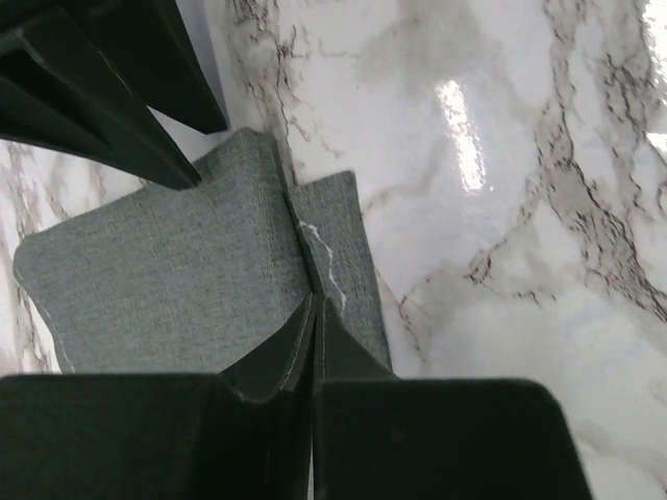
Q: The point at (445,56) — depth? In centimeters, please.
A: 16.2 centimeters
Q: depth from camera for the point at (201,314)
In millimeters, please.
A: 241 millimeters
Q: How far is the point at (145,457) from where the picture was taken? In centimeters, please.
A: 2.9 centimeters
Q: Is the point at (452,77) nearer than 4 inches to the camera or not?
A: no
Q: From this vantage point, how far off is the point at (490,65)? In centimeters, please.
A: 15.4 centimeters
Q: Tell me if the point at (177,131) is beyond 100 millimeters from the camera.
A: yes
